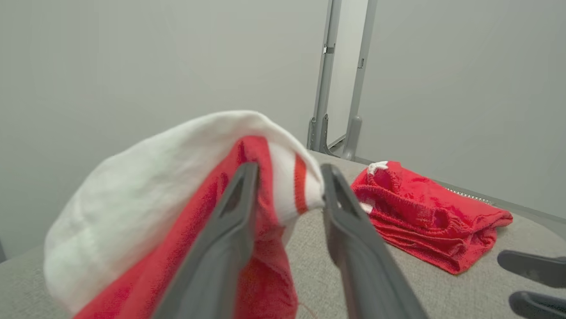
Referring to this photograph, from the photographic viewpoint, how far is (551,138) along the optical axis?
77.5 centimetres

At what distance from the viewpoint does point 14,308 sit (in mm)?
223

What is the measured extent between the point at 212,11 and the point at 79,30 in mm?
283

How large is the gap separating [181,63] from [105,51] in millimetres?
162

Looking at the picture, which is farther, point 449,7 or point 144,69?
point 449,7

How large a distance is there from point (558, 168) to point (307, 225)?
843 mm

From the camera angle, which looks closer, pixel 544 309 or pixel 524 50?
pixel 544 309

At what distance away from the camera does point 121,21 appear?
54.6 centimetres

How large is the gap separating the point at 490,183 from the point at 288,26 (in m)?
0.757

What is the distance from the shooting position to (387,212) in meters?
0.329

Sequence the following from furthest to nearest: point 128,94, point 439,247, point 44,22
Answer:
point 128,94 → point 44,22 → point 439,247

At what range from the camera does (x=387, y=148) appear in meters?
1.011

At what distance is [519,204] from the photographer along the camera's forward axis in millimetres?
851

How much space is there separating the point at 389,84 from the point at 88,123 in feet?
2.571

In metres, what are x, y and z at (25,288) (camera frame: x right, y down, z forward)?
(-0.196, 0.098, 0.240)

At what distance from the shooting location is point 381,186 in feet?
1.149

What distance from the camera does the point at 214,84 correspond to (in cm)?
76.5

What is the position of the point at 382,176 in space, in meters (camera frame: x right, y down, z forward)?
(0.113, 0.020, 0.352)

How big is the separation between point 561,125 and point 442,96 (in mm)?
305

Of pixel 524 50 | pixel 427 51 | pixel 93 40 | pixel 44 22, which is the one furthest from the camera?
pixel 427 51

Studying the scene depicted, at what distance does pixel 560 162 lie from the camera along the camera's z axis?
2.548 feet

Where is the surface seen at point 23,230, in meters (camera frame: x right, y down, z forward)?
(-0.428, 0.118, 0.523)

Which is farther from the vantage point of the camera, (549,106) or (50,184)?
(549,106)
